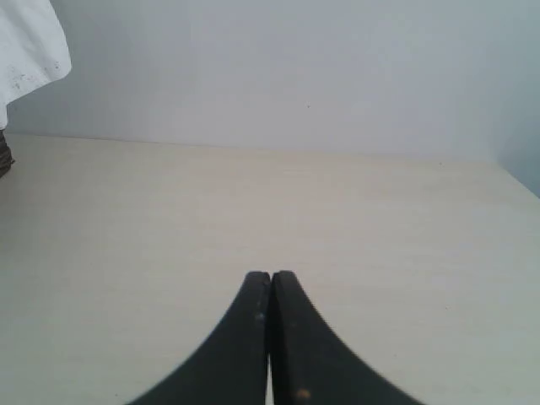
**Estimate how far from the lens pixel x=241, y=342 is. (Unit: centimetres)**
7.9 cm

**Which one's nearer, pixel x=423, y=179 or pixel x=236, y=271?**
pixel x=236, y=271

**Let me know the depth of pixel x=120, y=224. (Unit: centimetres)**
46.9 cm

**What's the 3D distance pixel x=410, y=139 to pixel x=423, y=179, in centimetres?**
8.0 cm

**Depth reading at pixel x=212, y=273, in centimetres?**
41.0 cm

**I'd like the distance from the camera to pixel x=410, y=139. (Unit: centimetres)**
68.6 cm

